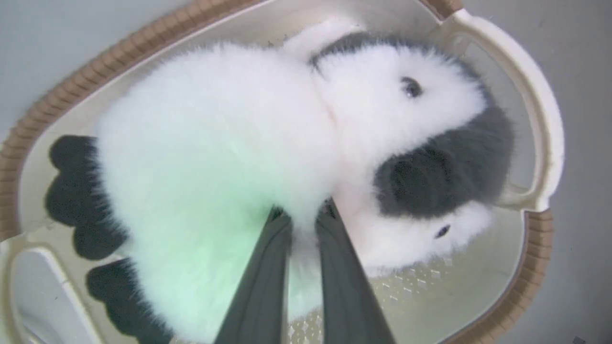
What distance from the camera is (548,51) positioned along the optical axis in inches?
10.54

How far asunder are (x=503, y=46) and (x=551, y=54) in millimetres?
273

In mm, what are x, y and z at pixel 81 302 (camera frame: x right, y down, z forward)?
(-147, 81, 147)

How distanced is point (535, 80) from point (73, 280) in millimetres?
289

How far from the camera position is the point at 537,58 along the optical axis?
267mm

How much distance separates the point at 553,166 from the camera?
105 millimetres

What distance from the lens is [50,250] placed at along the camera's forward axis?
0.146 metres

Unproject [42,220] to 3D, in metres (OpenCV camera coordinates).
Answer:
(-0.173, 0.026, 0.147)

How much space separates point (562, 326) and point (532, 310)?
2.18 inches

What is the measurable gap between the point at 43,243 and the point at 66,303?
41mm

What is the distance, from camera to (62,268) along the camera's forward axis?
0.483ft

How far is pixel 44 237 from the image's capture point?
14.5 cm

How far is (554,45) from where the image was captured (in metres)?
0.267

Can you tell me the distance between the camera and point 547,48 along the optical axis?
0.876 ft
